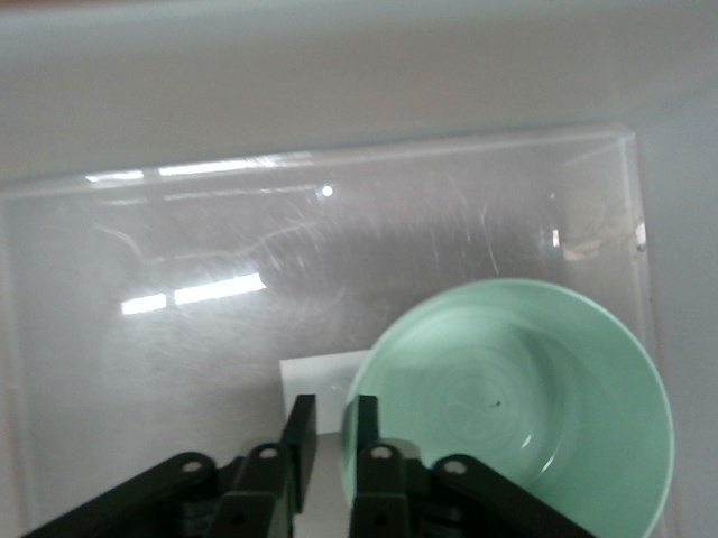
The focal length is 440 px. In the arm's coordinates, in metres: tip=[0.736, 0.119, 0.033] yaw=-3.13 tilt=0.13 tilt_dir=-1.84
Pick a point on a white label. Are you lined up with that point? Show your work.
White label: at (320, 376)
Spot straight below the gripper: (337, 413)
Offset right in the image ≈ -0.008 m
Offset up in the image ≈ 0.017 m
Image right, in the arm's axes = (cos(yaw), sin(yaw)) = (cos(-3.13), sin(-3.13)) = (-1.000, -0.012)
Image up, in the arm's axes = (-sin(yaw), cos(yaw)) = (0.012, -1.000)
Move = offset right · image right + offset up · image up = -0.008 · (-1.000, -0.012) + 0.017 · (0.012, -1.000) = (0.008, -0.017) m
New position = tip + move = (0.736, 0.119) + (0.008, -0.017) = (0.744, 0.102) m
Length of the move = √(0.008² + (-0.017)²) = 0.019 m
Lined up (within 0.02 m)? 0.019 < 0.02, so yes
